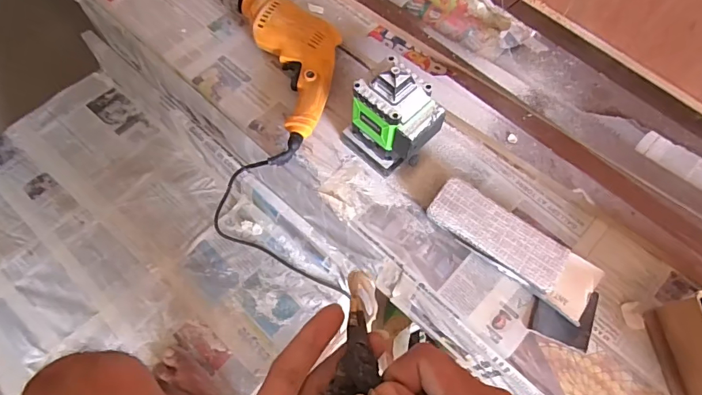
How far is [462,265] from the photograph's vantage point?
598mm

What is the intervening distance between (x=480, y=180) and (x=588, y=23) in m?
0.333

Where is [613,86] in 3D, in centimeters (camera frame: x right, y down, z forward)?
(43.6, -18.5, 72.0)

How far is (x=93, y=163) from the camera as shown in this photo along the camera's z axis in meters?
0.954

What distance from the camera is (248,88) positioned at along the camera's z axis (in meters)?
0.715

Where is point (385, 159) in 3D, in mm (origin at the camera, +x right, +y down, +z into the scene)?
(50, -53, 629)

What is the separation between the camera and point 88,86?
103.8 centimetres

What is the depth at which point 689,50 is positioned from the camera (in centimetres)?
62.8

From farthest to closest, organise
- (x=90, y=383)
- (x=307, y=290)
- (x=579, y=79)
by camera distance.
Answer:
1. (x=307, y=290)
2. (x=579, y=79)
3. (x=90, y=383)

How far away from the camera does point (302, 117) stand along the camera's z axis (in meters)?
0.651

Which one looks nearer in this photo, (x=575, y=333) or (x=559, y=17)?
(x=575, y=333)

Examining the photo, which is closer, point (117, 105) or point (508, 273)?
point (508, 273)

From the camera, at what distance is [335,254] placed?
787mm

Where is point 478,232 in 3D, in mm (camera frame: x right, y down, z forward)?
(173, 47, 589)

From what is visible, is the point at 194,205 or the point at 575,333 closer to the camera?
the point at 575,333

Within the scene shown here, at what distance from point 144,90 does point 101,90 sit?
15.6 centimetres

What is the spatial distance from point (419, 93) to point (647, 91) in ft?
1.380

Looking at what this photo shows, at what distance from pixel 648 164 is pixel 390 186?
15.53 inches

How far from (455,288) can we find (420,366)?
0.361 m

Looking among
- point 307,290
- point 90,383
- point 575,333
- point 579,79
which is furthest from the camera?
point 307,290

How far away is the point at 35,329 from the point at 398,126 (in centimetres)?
74.5

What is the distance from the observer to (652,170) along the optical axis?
2.127ft

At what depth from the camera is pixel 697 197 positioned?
0.622 metres
